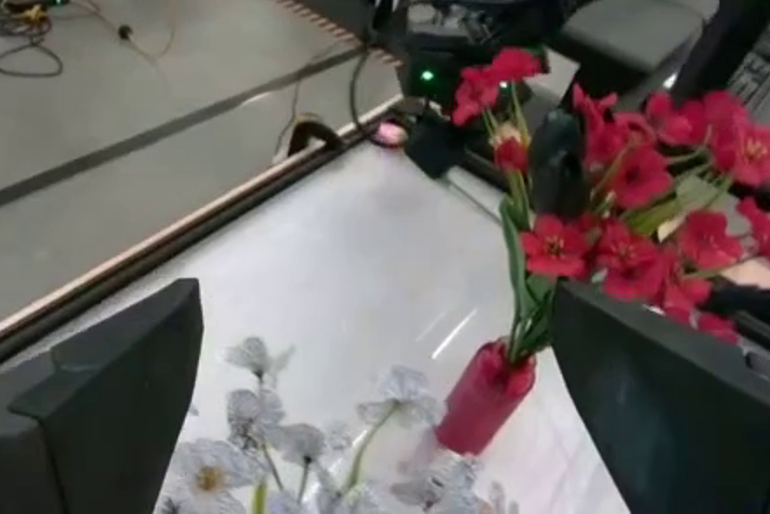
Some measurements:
Q: In this picture, the red vase is left of the gripper or right?
A. left
B. right
A: B
Q: How much more forward travel do the fingers need to be level with the red vase?
A. 11 inches
B. 64 inches
C. 36 inches
D. 20 inches
A: A
Q: From the camera's perspective on the wrist, up or down to point at the red vase?
A. up
B. down
A: B
